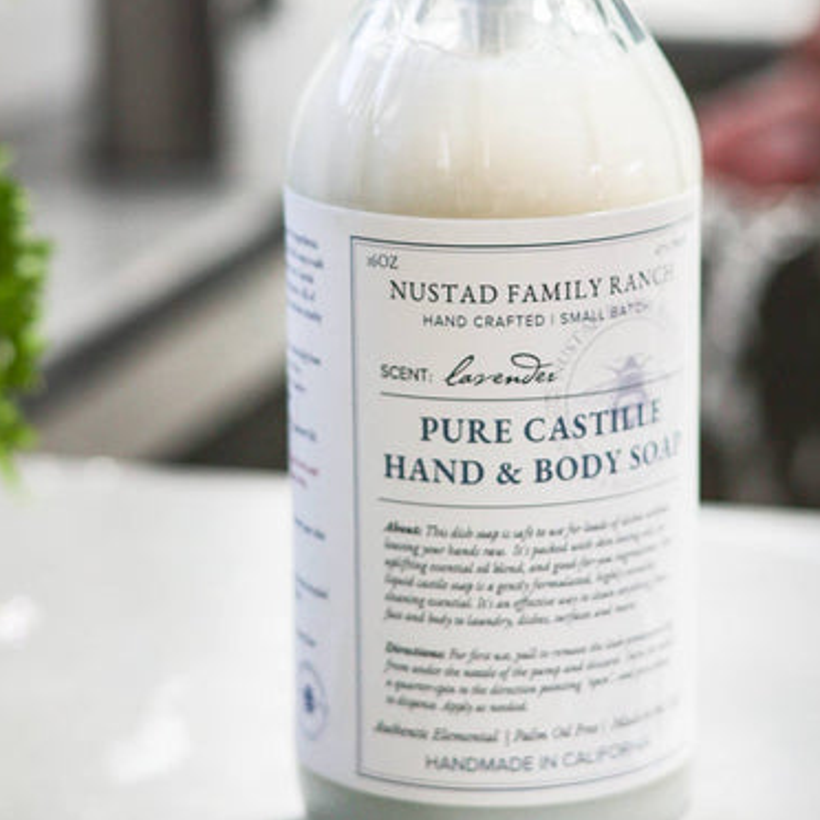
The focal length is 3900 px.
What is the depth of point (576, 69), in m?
0.70
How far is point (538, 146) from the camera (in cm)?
69.4
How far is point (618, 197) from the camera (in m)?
0.70
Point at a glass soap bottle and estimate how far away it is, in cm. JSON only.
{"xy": [497, 362], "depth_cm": 69.9}
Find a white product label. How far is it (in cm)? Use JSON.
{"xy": [492, 499], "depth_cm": 70.5}
